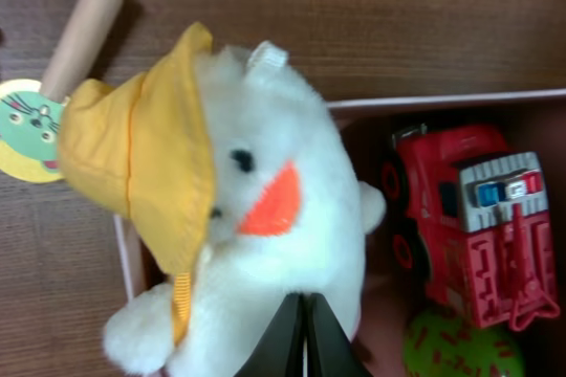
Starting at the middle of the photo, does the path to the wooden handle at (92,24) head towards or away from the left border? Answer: towards
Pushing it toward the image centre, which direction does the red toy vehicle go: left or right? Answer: left
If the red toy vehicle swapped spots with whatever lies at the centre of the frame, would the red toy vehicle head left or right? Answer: left
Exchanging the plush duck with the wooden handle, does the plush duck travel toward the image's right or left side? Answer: left
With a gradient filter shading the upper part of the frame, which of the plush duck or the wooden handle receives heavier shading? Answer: the wooden handle
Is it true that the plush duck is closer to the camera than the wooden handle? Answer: yes
